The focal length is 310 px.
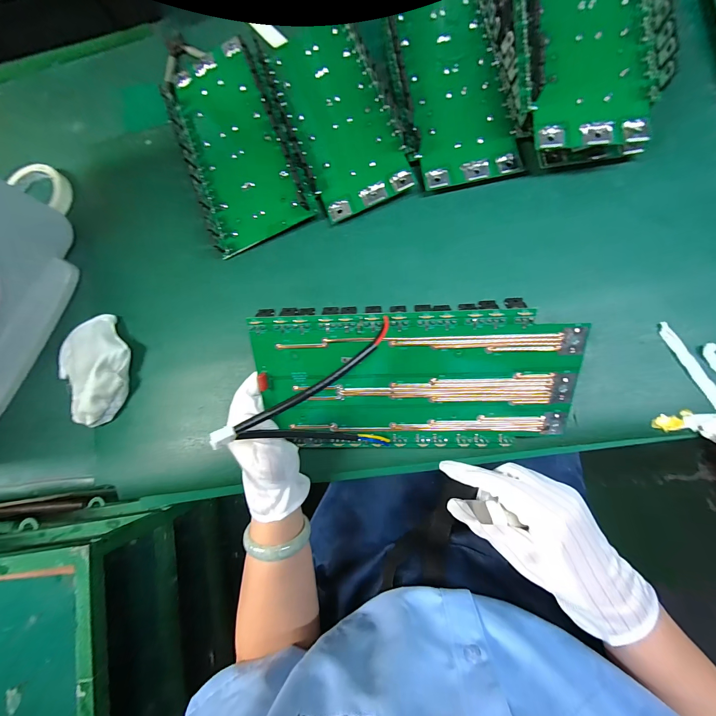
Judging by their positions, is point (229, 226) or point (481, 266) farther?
point (229, 226)

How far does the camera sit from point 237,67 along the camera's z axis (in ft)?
1.38

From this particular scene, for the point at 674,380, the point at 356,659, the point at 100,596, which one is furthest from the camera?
the point at 100,596

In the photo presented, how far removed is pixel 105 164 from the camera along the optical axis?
0.45 m

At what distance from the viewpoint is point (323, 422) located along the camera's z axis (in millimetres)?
316

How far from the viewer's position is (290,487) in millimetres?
304

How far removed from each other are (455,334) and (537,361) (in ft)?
0.25

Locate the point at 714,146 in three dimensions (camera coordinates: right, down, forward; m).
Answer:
(0.392, -0.232, 0.341)

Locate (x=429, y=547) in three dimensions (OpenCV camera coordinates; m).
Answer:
(0.086, 0.226, 0.370)

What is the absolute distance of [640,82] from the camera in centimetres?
31.9

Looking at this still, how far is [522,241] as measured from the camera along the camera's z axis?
0.35 m

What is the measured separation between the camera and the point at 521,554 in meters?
0.25

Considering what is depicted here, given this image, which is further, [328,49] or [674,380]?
[328,49]

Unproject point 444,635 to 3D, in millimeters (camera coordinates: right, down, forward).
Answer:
(75, 240, 268)

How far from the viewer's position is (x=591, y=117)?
319mm

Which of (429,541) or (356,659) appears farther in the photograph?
(429,541)

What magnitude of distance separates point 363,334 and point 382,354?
0.02 m

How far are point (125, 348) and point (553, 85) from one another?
566mm

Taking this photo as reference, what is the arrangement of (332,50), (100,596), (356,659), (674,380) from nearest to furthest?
(356,659), (674,380), (100,596), (332,50)

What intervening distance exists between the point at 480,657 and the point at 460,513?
0.339ft

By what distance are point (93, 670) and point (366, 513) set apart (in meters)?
0.34

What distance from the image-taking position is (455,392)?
0.29 m

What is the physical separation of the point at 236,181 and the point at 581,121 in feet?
1.31
